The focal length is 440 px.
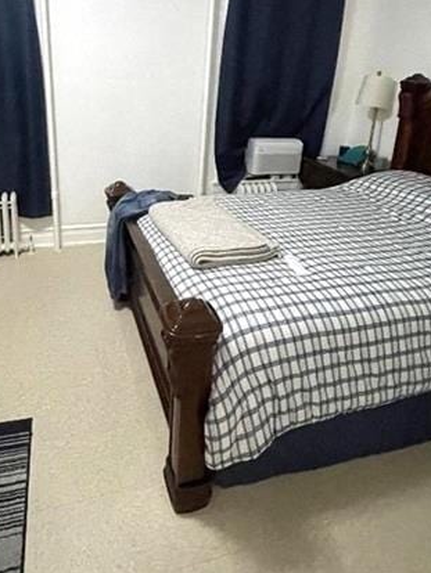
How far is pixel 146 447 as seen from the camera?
1.77 metres

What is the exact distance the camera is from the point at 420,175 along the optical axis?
255cm

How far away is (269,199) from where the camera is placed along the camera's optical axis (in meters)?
2.42

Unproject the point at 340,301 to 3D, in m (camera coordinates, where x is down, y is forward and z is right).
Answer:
(0.03, 1.49, 0.40)

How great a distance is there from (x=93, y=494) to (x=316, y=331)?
927 millimetres

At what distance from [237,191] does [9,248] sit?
171 cm

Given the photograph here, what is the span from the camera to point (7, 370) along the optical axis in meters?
2.04

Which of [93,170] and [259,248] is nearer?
[259,248]

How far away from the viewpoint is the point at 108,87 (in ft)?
9.10

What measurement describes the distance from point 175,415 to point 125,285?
1.09 m

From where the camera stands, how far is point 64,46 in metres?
2.55

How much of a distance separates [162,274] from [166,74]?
1891 millimetres

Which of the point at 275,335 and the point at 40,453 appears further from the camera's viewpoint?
the point at 40,453

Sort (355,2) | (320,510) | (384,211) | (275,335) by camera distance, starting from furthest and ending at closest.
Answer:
1. (355,2)
2. (384,211)
3. (320,510)
4. (275,335)

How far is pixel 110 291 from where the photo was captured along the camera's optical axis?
8.25ft

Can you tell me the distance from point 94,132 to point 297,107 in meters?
1.53

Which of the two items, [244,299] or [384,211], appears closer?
[244,299]

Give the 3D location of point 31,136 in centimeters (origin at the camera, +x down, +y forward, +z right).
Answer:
(-99, 265, -121)

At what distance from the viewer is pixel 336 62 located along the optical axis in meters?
3.11

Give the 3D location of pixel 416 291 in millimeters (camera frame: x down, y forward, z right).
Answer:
(-4, 1590, 684)

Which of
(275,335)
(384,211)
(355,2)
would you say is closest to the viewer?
(275,335)

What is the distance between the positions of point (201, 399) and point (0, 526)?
757 mm

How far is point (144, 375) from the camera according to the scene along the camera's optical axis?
2084 millimetres
